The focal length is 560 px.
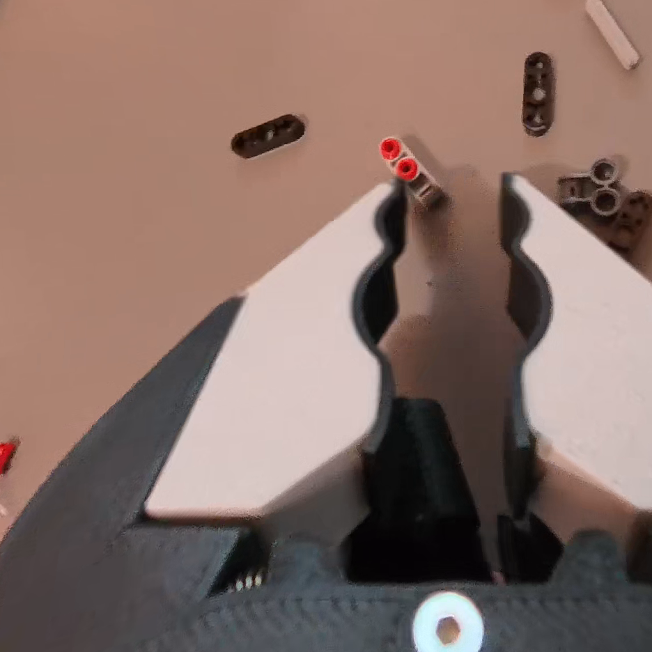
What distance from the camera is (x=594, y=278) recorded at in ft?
0.29

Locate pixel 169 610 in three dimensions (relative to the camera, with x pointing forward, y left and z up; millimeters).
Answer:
(64, 13, -26)

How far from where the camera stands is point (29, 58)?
0.732ft

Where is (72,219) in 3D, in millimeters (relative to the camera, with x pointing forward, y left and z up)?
(208, 80, 39)

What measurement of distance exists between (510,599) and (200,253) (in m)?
0.15

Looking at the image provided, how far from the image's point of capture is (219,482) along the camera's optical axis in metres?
0.07

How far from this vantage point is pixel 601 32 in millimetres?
130

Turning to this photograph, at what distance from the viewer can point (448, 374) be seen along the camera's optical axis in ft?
0.49

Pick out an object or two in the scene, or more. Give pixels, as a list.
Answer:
- grey beam (413, 171)

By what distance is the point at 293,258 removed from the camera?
10.6cm

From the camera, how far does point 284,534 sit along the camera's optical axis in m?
0.07

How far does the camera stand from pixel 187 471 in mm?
75
